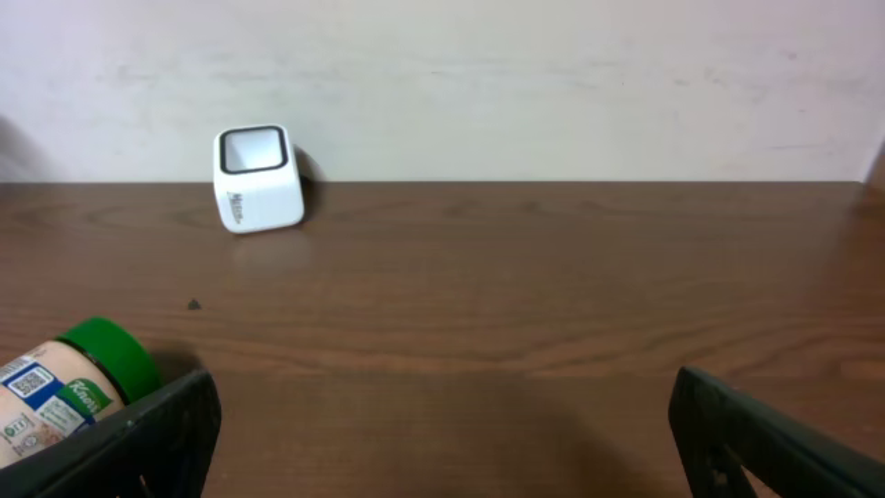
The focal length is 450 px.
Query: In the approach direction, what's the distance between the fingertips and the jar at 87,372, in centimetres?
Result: 12 centimetres
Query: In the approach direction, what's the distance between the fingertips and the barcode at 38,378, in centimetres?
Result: 11 centimetres
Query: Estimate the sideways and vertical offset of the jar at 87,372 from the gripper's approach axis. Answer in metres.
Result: left 0.19 metres, down 0.09 metres
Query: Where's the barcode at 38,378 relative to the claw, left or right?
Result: left
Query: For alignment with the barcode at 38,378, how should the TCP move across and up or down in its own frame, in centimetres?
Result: left 20 centimetres, down 8 centimetres
